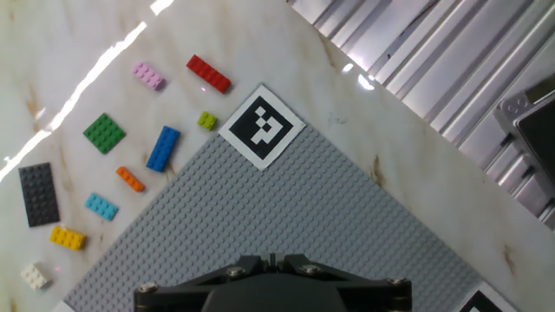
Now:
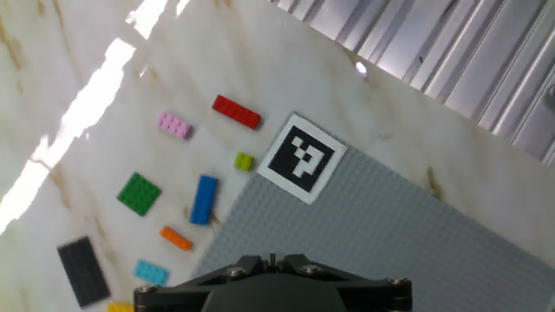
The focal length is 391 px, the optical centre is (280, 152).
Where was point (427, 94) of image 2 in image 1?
[388, 88]
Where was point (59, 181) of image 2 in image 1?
[33, 108]
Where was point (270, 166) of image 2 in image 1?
[231, 129]
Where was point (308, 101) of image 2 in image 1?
[277, 76]
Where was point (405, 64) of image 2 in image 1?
[373, 58]
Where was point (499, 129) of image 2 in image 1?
[449, 133]
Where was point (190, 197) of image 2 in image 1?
[151, 144]
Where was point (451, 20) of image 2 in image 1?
[422, 25]
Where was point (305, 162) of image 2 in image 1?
[264, 131]
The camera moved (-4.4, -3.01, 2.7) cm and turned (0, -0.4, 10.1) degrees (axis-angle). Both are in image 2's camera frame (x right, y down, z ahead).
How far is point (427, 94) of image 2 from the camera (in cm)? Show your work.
Same point in image 1: (388, 88)
Lens distortion: small
Corrected for the turn = (388, 88) rotated by (0, 0.4, -10.1) degrees = (378, 70)
Parallax in x = 378 − 427 = -49 px
Pixels from centre = 378 − 280 = 98 px
Depth = (focal length × move right − pixels from centre × move ahead) ÷ parallax = (391 × (-4.4) − 98 × 2.7) ÷ (-49) = (-1720.4 − 264.6) ÷ (-49) = -1985 ÷ (-49) = 40.5 cm
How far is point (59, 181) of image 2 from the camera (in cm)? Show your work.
Same point in image 1: (33, 108)
Lens distortion: small
Corrected for the turn = (33, 108) rotated by (0, 0.4, -10.1) degrees = (33, 152)
Parallax in y = 152 − 181 = -29 px
Pixels from centre = 152 − 152 = 0 px
Depth = (focal length × move down − pixels from centre × move ahead) ÷ parallax = (391 × (-3.01) − 0 × 2.7) ÷ (-29) = (-1176.91 − 0) ÷ (-29) = -1176.91 ÷ (-29) = 40.6 cm
